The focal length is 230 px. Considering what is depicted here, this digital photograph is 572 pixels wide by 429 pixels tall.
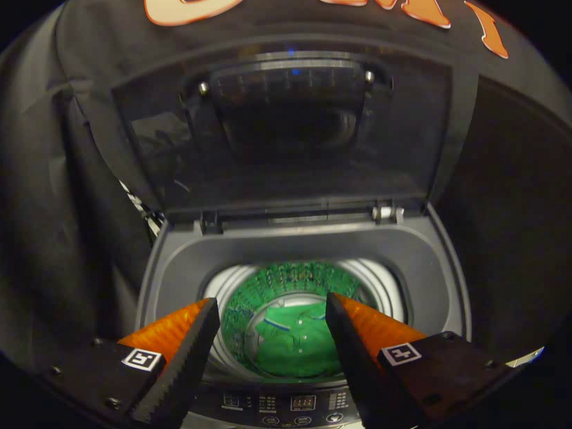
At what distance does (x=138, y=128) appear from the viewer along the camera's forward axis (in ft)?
0.716

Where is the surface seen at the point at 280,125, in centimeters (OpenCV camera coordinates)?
(-0.5, -10.7, 22.4)

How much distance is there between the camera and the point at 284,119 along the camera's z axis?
21.8cm

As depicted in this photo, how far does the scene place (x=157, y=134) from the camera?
22.6cm

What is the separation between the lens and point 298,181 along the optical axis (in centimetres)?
27.3

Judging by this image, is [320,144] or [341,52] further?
[320,144]

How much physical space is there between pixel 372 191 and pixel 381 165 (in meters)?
0.042

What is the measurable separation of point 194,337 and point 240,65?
0.253 m

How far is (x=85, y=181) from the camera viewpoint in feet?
1.648

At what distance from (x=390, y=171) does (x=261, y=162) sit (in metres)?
0.160

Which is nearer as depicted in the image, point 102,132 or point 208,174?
point 208,174

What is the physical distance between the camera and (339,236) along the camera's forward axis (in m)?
0.288

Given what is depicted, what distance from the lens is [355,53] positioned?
0.160 metres

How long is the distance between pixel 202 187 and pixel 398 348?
27.7 centimetres

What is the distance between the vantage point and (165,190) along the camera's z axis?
0.278m

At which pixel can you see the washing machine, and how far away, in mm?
(300,252), 314 mm

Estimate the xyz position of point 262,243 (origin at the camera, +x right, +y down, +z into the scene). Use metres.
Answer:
(-0.030, 0.043, 0.293)

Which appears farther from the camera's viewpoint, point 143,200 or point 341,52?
point 143,200
